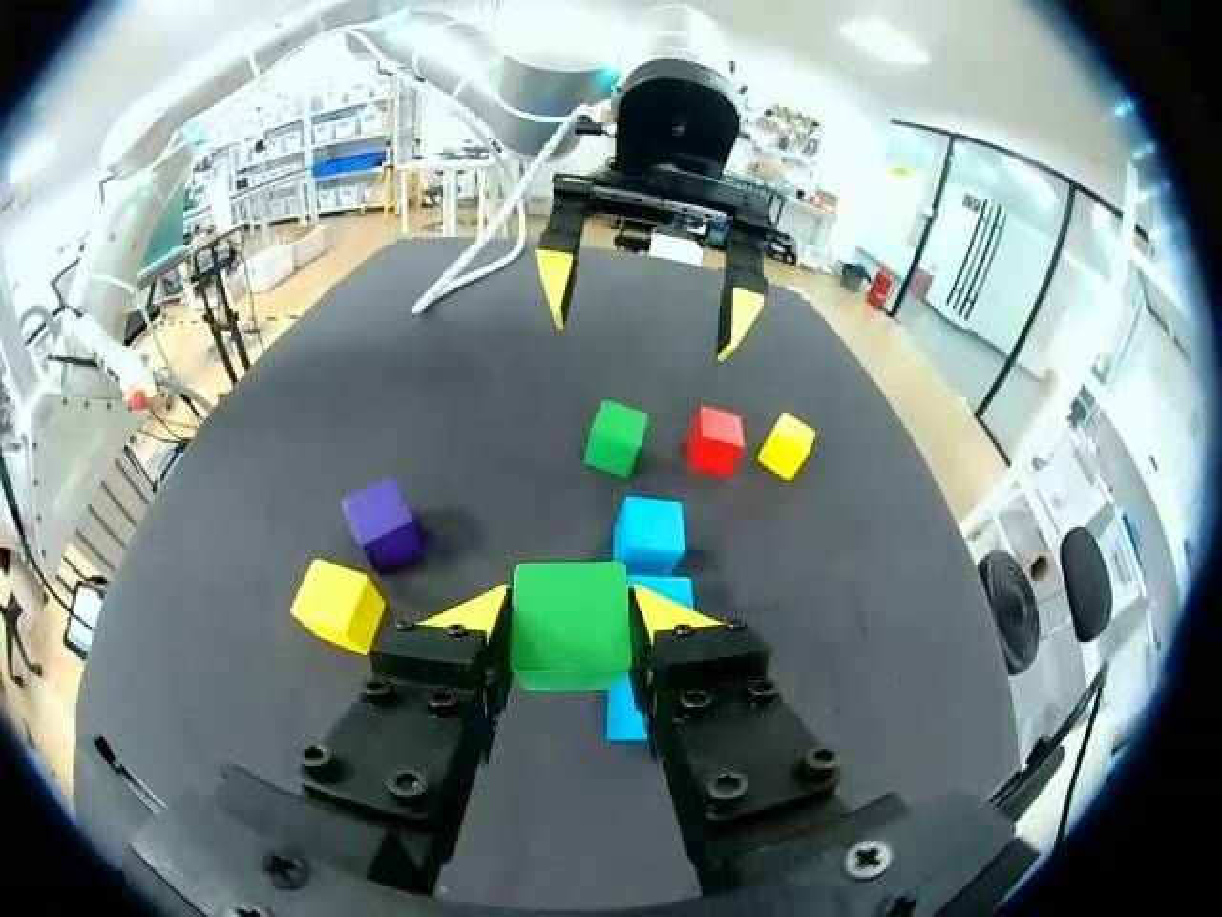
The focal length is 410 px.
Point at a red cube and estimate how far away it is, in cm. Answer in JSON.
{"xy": [715, 440], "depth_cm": 24.2}
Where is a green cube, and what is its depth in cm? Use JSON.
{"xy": [569, 639], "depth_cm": 8.4}
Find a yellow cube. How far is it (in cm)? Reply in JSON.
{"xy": [337, 602], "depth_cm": 13.6}
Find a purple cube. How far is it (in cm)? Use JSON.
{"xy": [384, 526], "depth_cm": 16.8}
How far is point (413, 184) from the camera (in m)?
3.06
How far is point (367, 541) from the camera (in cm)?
16.1
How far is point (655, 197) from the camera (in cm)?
20.7
